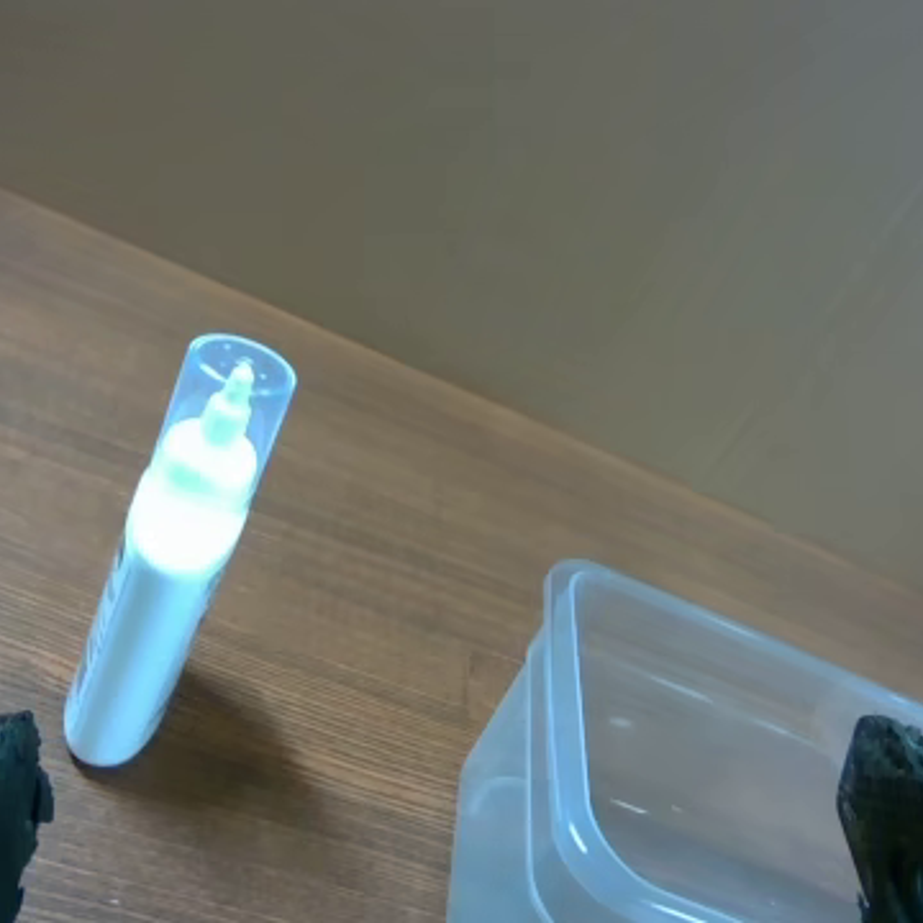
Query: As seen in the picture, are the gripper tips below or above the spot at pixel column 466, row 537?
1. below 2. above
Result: 1
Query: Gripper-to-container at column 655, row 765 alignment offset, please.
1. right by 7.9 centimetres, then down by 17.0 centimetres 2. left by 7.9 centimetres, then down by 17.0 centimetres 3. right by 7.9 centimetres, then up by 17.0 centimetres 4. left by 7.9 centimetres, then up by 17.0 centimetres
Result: 1
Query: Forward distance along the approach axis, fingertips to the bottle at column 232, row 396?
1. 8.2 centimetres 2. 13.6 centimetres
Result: 2
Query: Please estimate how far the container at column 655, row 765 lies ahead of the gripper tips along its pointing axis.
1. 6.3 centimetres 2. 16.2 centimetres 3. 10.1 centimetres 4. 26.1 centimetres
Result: 2
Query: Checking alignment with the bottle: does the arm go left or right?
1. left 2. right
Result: 1
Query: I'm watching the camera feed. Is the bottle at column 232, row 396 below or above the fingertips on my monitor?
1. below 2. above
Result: 2
